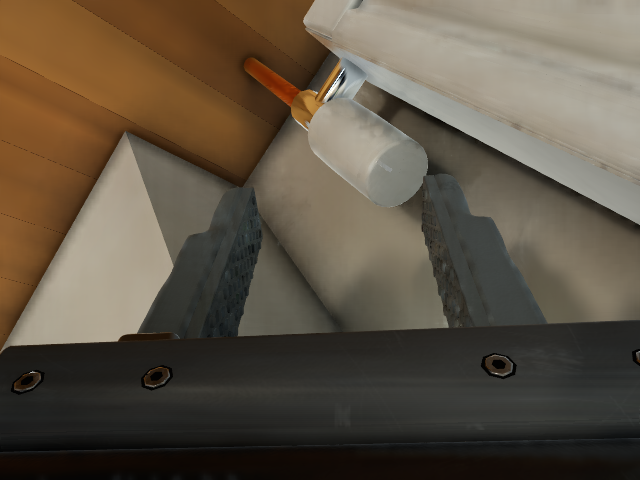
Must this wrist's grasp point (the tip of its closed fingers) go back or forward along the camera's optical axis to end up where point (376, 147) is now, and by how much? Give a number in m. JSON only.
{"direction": "forward", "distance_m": 0.092}

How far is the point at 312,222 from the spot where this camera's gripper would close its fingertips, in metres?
0.245

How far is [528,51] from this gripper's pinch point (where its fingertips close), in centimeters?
9.9

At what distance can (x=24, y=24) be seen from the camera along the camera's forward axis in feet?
1.202

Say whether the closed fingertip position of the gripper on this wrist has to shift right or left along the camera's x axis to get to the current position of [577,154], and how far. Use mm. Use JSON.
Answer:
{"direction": "right", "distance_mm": 77}

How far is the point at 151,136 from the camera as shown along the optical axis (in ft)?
1.475

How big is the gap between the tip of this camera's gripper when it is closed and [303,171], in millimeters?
286

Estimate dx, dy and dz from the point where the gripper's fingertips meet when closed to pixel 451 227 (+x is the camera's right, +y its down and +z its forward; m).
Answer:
(0.028, 0.008, -0.037)

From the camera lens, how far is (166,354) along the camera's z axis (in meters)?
0.077

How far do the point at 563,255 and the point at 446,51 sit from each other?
11.9cm

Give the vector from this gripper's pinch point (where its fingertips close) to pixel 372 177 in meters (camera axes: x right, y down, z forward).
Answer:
(0.021, -0.022, 0.093)

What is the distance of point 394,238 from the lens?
0.335 m

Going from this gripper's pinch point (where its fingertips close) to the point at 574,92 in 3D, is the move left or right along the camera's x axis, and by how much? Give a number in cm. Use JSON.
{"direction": "right", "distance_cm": 7.8}

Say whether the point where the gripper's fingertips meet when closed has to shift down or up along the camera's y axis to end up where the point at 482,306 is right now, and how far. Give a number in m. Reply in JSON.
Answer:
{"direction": "down", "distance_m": 0.025}

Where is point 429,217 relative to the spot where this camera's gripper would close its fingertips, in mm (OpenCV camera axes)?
(26, 4, -20)

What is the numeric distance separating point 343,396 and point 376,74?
26.2 cm

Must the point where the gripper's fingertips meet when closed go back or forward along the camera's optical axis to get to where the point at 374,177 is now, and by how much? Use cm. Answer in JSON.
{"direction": "forward", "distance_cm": 9.4}

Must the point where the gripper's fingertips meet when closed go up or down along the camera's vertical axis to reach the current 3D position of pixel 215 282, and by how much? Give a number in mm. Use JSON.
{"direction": "down", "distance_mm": 21}

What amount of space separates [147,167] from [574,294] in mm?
314

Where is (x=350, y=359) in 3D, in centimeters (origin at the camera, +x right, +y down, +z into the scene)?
(0.5, 1.8, 7.3)
